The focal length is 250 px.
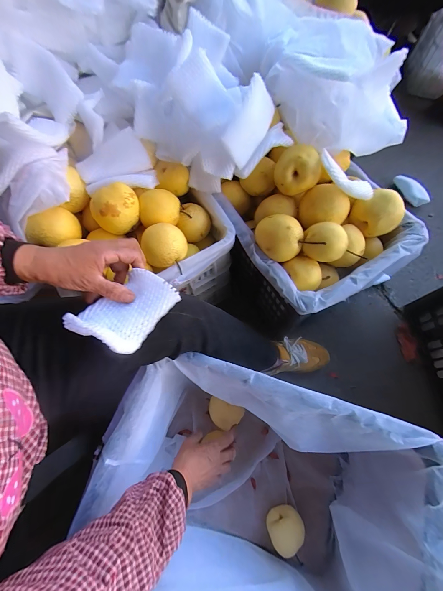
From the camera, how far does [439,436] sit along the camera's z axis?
1.211 ft

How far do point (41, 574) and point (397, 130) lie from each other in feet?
2.930

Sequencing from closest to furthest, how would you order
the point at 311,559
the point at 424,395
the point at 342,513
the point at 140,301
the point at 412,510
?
the point at 140,301 → the point at 412,510 → the point at 342,513 → the point at 311,559 → the point at 424,395

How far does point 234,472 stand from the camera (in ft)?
1.867

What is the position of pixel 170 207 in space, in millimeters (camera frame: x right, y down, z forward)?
(-100, -171, 486)

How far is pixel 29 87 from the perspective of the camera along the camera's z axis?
0.447 m

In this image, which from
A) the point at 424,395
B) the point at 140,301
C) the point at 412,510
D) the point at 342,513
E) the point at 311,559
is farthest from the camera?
the point at 424,395

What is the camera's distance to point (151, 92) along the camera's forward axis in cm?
45.2

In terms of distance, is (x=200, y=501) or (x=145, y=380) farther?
(x=200, y=501)

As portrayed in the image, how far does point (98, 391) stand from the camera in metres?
0.401

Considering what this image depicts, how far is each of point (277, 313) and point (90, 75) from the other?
26.41 inches

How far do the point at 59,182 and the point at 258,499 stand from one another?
2.553ft

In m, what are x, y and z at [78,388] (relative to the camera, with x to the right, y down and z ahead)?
(-0.227, 0.147, 0.394)

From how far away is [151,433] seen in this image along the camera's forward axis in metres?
0.455

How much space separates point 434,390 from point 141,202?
0.833 metres

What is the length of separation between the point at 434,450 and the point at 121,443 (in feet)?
1.505

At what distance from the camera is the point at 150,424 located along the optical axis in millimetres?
439

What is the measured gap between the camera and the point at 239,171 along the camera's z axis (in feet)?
1.614

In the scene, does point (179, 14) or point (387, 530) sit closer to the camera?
point (387, 530)

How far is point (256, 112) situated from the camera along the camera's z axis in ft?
1.425

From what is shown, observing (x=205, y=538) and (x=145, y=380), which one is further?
(x=205, y=538)

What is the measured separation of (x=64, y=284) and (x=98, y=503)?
0.316 m

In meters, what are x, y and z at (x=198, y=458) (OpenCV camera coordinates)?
(-0.040, 0.289, 0.440)
